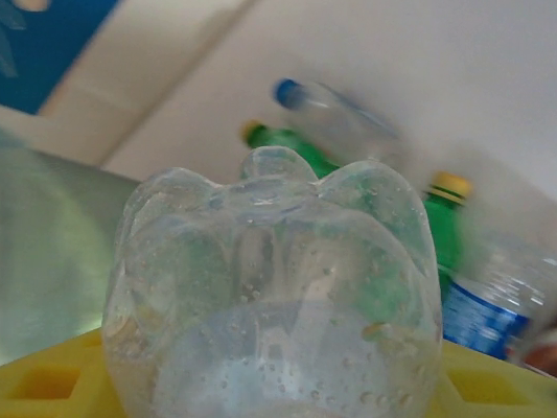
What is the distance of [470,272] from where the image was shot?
11.81 inches

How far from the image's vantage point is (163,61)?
622 millimetres

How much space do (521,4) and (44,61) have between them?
57.1 centimetres

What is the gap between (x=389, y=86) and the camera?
1.359ft

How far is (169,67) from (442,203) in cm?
48.3

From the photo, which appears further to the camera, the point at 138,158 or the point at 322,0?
the point at 138,158

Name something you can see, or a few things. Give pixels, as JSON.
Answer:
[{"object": "clear bottle", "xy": [270, 316]}]

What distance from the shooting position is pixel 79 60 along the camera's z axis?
1.872ft

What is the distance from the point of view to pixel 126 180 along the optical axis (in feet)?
1.293

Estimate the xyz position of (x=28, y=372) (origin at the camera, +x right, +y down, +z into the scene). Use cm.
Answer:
(-4.2, 2.8, 6.8)

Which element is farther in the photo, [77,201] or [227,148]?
[227,148]

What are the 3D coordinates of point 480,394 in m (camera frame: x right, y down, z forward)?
(0.035, 0.032, 0.073)

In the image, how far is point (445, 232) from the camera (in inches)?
12.57

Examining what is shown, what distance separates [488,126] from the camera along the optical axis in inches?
13.92

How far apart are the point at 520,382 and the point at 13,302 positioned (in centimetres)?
26.0

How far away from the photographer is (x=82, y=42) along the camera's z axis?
0.548 metres

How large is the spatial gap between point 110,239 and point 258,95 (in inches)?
11.35
